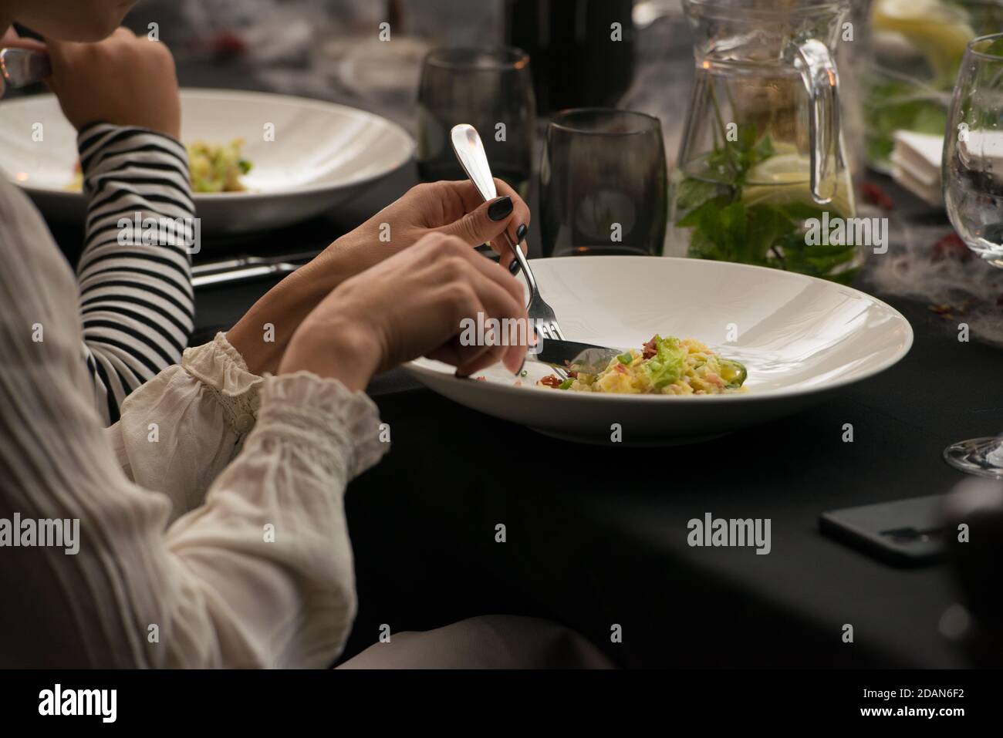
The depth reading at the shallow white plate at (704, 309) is forty inches.
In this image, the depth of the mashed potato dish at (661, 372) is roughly thirty-six inches.
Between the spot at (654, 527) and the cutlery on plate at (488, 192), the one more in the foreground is the spot at (654, 527).
